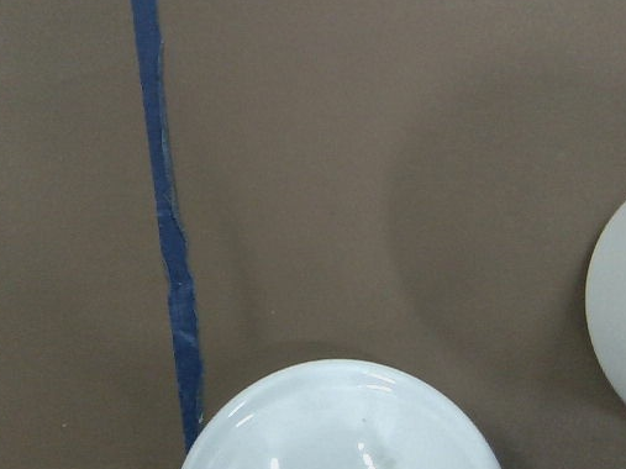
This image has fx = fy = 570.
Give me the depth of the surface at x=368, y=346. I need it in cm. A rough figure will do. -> 20 centimetres
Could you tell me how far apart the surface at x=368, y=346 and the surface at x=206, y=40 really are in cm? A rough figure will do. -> 12 centimetres
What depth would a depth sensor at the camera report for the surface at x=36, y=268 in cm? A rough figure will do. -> 20 centimetres
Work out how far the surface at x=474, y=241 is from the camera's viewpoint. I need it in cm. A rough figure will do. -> 20 centimetres
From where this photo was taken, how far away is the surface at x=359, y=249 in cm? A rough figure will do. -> 20 centimetres
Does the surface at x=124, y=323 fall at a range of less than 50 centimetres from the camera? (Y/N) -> Y
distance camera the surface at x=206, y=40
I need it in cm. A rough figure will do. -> 21 centimetres
